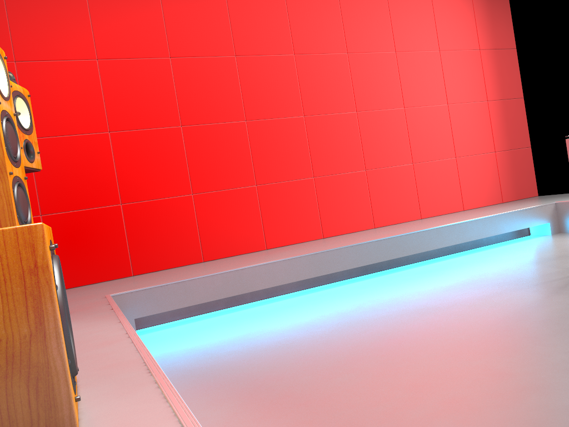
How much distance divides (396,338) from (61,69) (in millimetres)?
2757

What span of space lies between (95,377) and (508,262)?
8.74ft

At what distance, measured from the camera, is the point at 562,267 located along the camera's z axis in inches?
105

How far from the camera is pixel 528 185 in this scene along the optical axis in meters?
4.94

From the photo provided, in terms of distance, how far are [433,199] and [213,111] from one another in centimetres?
213

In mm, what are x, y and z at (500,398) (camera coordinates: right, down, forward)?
(551, 472, 1255)

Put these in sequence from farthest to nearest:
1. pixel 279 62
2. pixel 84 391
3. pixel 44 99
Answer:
1. pixel 279 62
2. pixel 44 99
3. pixel 84 391

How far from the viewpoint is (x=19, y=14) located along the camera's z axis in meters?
3.18

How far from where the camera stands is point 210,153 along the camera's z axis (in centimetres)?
365

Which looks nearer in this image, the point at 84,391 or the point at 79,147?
the point at 84,391

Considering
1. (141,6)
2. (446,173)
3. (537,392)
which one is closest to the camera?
(537,392)

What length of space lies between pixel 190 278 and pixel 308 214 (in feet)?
4.73

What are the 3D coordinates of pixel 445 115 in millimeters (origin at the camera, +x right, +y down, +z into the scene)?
(1486, -901, 4551)

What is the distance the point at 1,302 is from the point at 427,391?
1089 mm

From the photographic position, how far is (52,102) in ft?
10.6

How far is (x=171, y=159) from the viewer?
353cm

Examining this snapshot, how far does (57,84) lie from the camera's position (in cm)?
325

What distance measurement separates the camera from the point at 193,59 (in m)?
3.63

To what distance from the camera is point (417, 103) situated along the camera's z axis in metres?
4.43

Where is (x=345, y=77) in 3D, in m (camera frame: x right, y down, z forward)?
(0.52, -1.15, 4.14)

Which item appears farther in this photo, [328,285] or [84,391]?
[328,285]

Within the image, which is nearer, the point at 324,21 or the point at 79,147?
the point at 79,147

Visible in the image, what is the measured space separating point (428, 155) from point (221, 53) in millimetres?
2039
